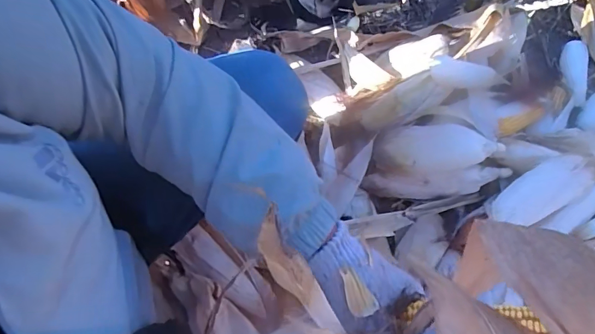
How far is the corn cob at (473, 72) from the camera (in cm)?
82.0
